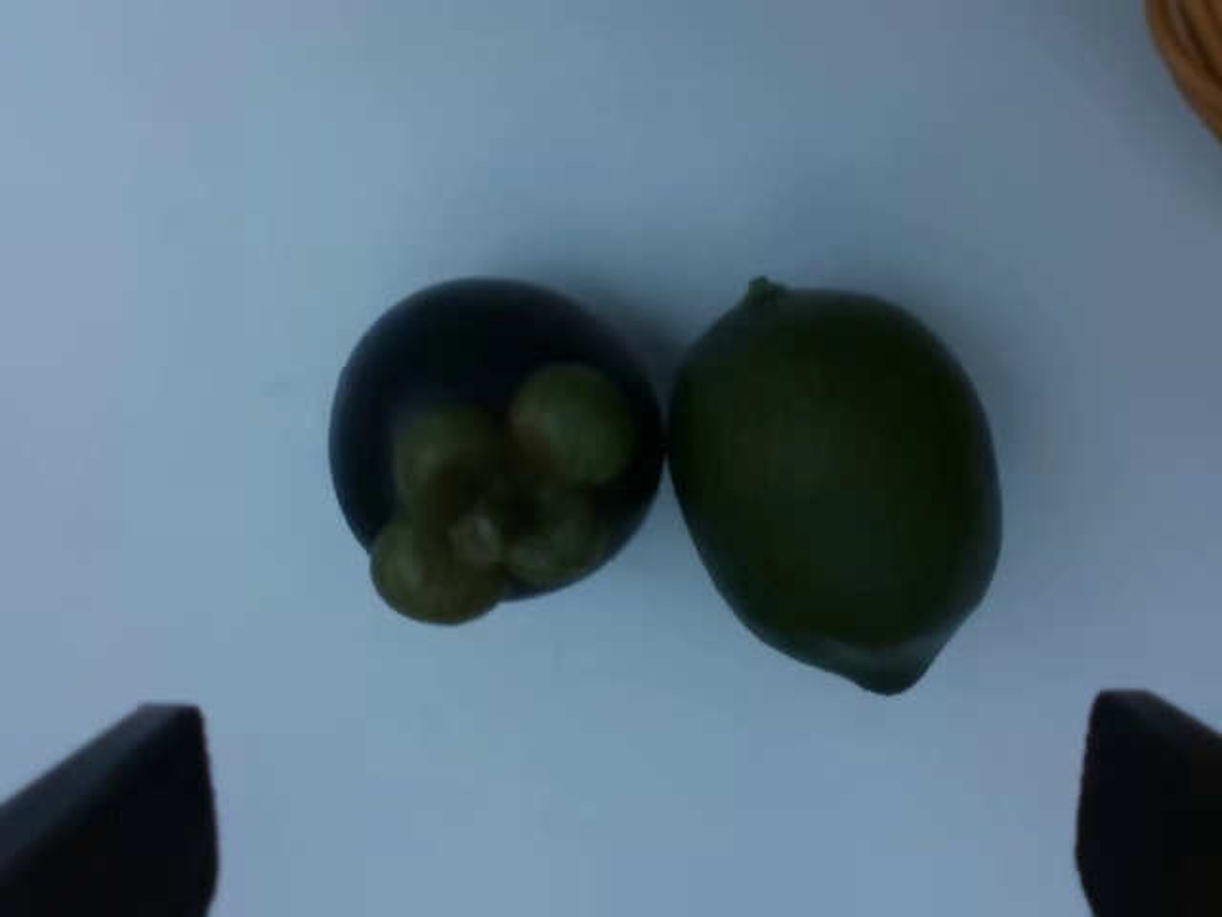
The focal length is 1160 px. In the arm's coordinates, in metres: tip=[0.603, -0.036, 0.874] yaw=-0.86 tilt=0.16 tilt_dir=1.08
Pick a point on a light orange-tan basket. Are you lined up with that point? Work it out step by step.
Light orange-tan basket: at (1194, 37)
Going straight down, the gripper lands at: (642, 493)
Offset right in the picture ~ 0.081 m
Offset up in the picture ~ 0.078 m
Picture right, in the arm's axes = (cos(yaw), sin(yaw)) = (cos(-0.86), sin(-0.86)) = (0.652, -0.758)
Picture up, in the arm's axes = (-sin(yaw), cos(yaw)) = (0.758, 0.652)
Move = offset right * picture right + offset up * picture up = 0.081 * (0.652, -0.758) + 0.078 * (0.758, 0.652) = (0.112, -0.011) m
Goal = tip + move = (0.603, -0.036) + (0.112, -0.011) = (0.715, -0.047) m
Length of the move = sqrt(0.112**2 + (-0.011)**2) = 0.113 m
Lined up (within 0.02 m)? 0.113 >= 0.02, so no
